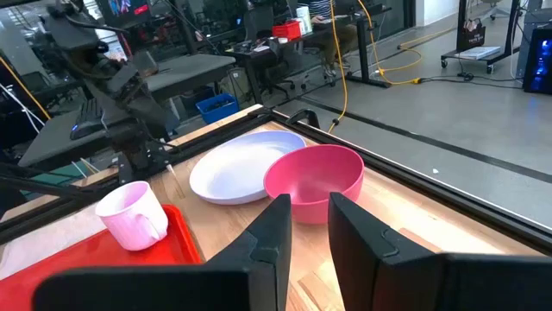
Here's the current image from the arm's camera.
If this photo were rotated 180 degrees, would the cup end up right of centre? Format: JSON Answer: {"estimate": "yes"}
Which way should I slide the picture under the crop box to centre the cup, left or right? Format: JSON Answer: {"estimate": "right"}
